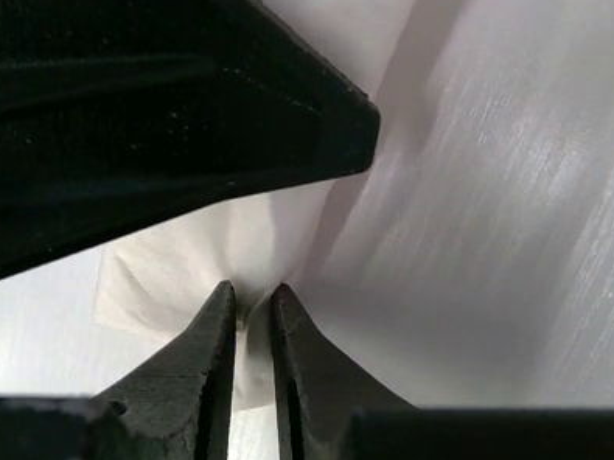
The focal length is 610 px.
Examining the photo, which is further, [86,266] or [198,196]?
[86,266]

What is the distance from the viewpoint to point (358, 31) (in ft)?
0.403

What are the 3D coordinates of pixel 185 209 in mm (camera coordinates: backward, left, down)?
(-96, 19, -3)

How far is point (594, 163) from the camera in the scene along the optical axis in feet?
0.383

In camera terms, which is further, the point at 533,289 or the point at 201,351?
the point at 533,289

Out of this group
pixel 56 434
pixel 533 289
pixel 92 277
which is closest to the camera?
pixel 56 434

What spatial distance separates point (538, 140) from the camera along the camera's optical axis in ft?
0.396

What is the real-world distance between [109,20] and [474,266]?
0.288 feet

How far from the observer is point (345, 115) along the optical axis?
98mm

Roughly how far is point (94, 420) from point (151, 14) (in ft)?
0.187

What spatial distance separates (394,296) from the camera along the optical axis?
139 millimetres

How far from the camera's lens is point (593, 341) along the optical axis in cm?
12.1

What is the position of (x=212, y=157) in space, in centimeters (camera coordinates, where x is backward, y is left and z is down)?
(-9.4, 1.5, -1.1)

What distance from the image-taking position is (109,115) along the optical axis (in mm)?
84

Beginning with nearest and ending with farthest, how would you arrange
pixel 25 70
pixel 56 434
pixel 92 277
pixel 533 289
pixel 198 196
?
pixel 56 434
pixel 25 70
pixel 198 196
pixel 533 289
pixel 92 277

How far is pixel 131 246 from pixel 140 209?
73mm

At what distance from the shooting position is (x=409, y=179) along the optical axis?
0.133 metres

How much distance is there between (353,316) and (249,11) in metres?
0.082

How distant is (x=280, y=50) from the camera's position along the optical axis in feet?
0.284

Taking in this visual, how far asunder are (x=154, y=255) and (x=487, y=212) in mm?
83

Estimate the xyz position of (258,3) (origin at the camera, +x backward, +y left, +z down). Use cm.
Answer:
(-8.4, 0.7, -3.2)

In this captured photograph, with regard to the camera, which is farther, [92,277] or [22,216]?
[92,277]

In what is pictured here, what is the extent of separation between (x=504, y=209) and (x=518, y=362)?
0.105 ft
